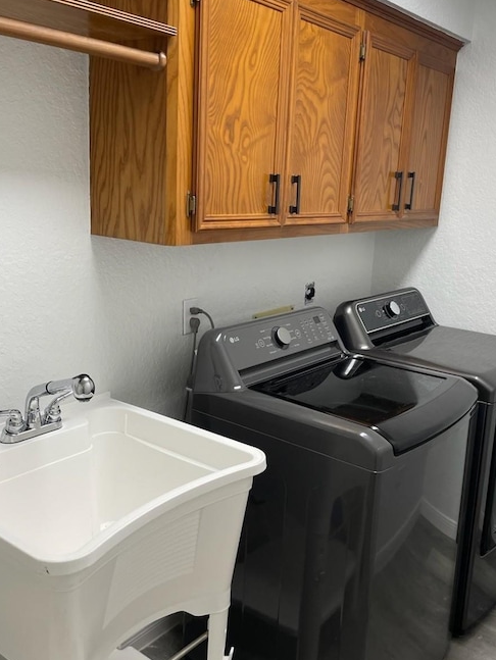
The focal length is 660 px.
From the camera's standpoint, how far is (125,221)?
5.42 ft

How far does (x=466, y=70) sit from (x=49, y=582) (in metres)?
2.38

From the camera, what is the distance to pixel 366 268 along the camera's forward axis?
2.93 m

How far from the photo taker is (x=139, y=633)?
6.98 feet

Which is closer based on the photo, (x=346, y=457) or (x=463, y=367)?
(x=346, y=457)

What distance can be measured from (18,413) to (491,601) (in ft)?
5.90

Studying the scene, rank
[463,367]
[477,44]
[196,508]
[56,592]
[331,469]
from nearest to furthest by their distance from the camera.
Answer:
[56,592] → [196,508] → [331,469] → [463,367] → [477,44]

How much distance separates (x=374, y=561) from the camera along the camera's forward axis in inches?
62.8

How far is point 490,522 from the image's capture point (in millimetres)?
2195

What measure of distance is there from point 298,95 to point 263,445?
950 millimetres

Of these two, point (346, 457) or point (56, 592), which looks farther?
point (346, 457)

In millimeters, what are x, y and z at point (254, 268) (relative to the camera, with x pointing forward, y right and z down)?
(2289, 24, -212)

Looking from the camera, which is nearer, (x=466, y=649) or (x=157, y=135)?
(x=157, y=135)

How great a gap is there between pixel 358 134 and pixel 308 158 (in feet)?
0.88

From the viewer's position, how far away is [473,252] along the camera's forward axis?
2.68 meters

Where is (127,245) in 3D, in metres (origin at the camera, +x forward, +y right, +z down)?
(1.85, -0.33, -0.23)

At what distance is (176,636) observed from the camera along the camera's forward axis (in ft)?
7.32

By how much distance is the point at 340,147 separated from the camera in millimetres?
1998

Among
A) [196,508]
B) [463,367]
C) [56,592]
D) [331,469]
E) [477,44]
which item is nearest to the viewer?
[56,592]

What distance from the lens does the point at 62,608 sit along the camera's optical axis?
43.6 inches

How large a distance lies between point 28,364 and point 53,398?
11 centimetres

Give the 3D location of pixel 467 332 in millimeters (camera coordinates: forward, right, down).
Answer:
(2652, 895, 8)

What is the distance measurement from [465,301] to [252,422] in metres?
1.37
